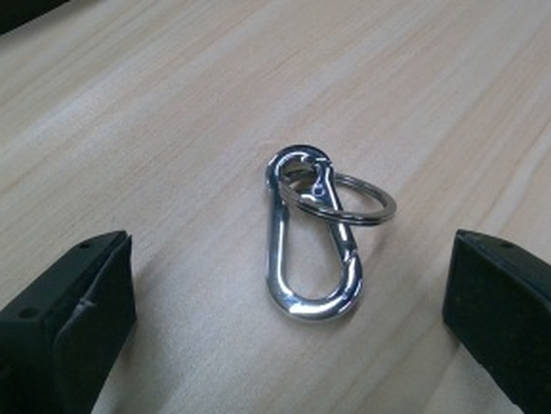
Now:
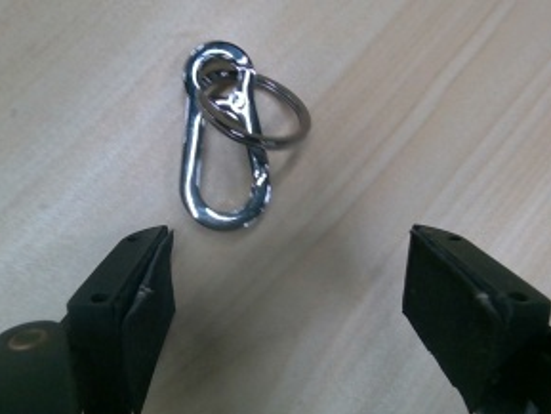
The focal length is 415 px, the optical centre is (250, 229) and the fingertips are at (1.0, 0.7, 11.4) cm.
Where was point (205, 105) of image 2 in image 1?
[289, 193]
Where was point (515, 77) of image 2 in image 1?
out of view
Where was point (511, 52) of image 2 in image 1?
out of view
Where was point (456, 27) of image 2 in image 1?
[527, 120]
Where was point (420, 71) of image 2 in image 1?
[500, 159]
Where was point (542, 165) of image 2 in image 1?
out of view
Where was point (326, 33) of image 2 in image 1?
[397, 136]
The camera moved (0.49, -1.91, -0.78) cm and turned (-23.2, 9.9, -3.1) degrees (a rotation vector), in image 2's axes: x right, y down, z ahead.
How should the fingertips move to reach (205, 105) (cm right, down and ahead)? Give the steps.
Match in image 1: (289, 193)
Lens distortion: small
Without the rotation = (289, 193) rotated by (23.2, -9.9, 3.1) degrees = (224, 7)
Shift in y = 7 − 105 = -98 px
Pixels from centre = 7 − 229 = -222 px
Depth = (focal length × move down − pixels from centre × move ahead) / shift = (415 × (-1.91) − (-222) × (-0.78)) / (-98) = (-792.65 − 173.16) / (-98) = -965.81 / (-98) = 9.9 cm
Right of the camera = (x − centre x) × depth / focal length = (205 − 250) × 9.9 / 415 = -1.1 cm
Down from the camera = (y − centre y) × depth / focal length = (105 − 229) × 9.9 / 415 = -3.0 cm
Offset = (right, down, depth) − fingertips = (-1.1, -3.0, 9.9) − (1.0, 0.7, 11.4) = (-2.1, -3.7, -1.5) cm
Is that point where the fingertips would close? no
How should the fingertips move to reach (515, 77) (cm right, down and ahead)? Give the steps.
Match in image 1: out of view, so can't triangulate
Depth by eye ≈ 13.2 cm
Right of the camera = (x − centre x) × depth / focal length = (515 − 250) × 13.2 / 415 = 8.4 cm
Down from the camera = (y − centre y) × depth / focal length = (77 − 229) × 13.2 / 415 = -4.8 cm
Offset = (right, down, depth) − fingertips = (8.4, -4.8, 13.2) − (1.0, 0.7, 11.4) = (7.4, -5.5, 1.8) cm
Is that point where the fingertips would close? no
